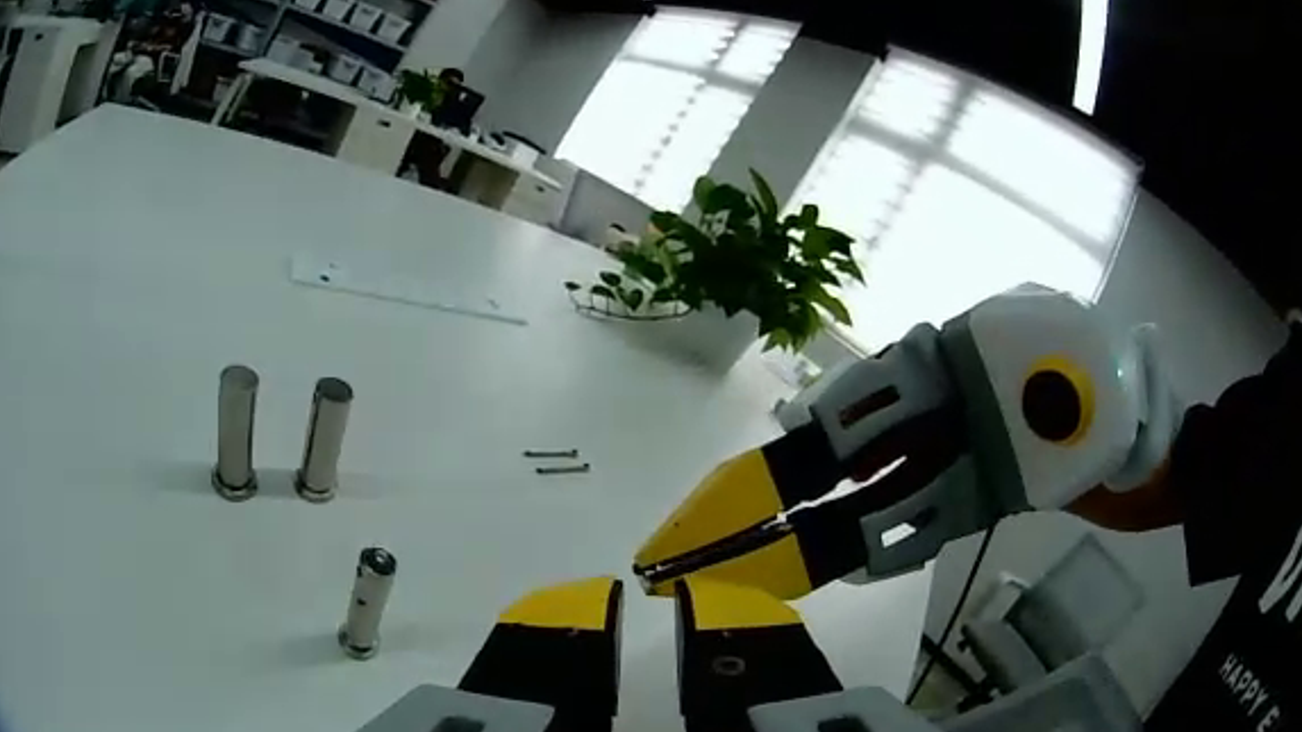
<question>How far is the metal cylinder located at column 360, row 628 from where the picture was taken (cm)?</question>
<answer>14.4 centimetres</answer>
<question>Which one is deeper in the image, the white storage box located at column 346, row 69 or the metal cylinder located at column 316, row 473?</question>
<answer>the white storage box</answer>
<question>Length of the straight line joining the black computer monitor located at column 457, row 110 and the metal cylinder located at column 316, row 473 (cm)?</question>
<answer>384.8 centimetres</answer>
